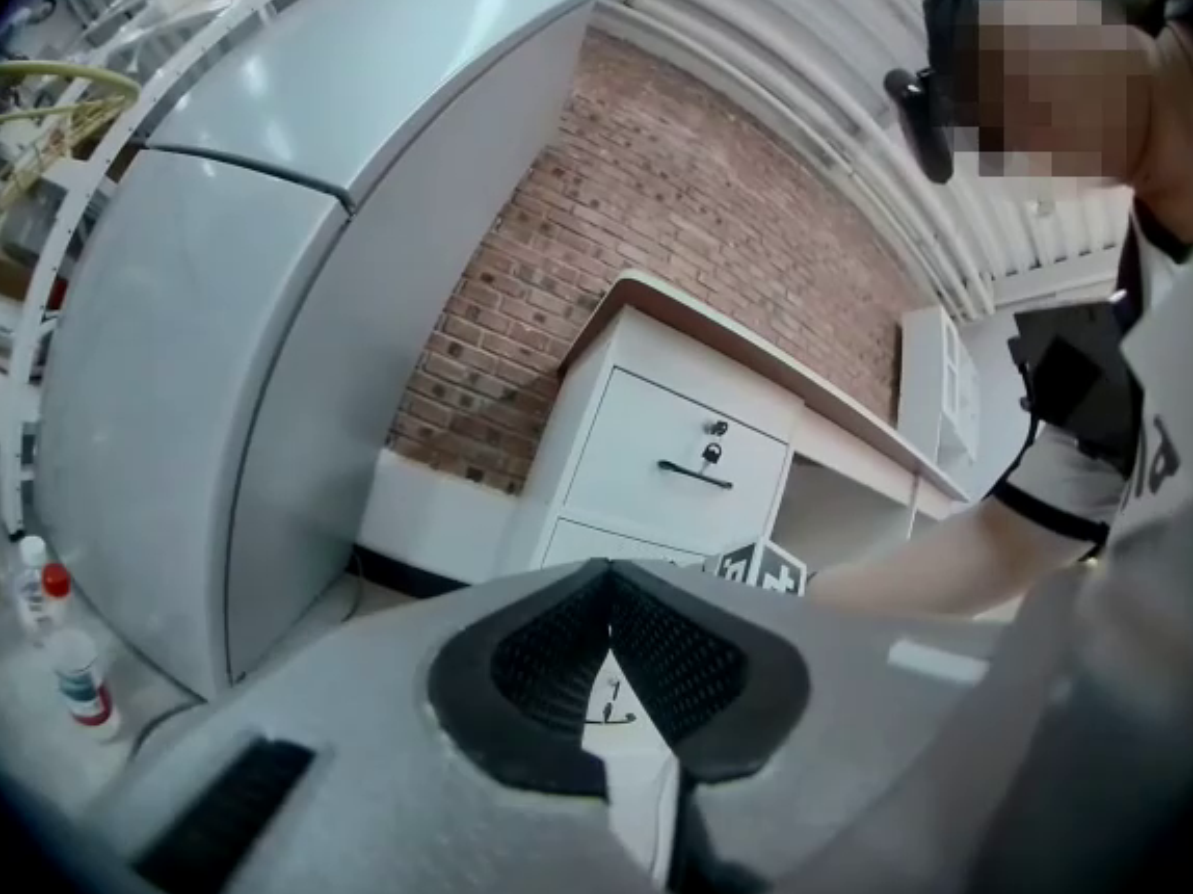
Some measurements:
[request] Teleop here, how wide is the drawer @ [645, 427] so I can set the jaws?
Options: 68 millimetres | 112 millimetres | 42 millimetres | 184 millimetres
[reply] 184 millimetres
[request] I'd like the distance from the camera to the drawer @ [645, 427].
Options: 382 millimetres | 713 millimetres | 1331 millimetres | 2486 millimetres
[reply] 382 millimetres
